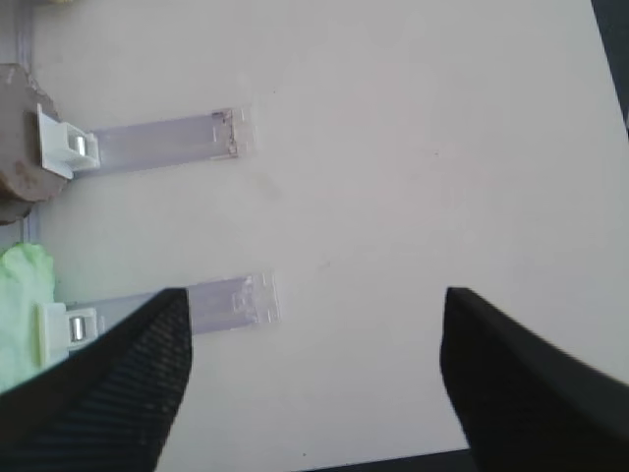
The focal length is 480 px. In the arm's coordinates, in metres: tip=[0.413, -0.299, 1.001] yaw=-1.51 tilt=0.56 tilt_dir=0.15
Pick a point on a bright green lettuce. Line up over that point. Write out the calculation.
Bright green lettuce: pixel (27, 275)
Going straight down, the gripper lands at: (330, 310)
Error right in the image ≈ -0.175 m
Error up in the image ≈ 0.021 m
Image right, in the arm's axes = (cos(yaw), sin(yaw)) = (cos(-1.51), sin(-1.51)) = (0.061, -0.998)
Image up, in the arm's axes = (-sin(yaw), cos(yaw)) = (0.998, 0.061)
Move = error right · image right + error up · image up = -0.175 · (0.061, -0.998) + 0.021 · (0.998, 0.061) = (0.010, 0.176) m
Goal = tip + move = (0.413, -0.299) + (0.010, 0.176) = (0.423, -0.123) m
Distance to move = √(0.010² + 0.176²) = 0.176 m
Lined up before the move (within 0.02 m)? 0.176 ≥ 0.02, so no
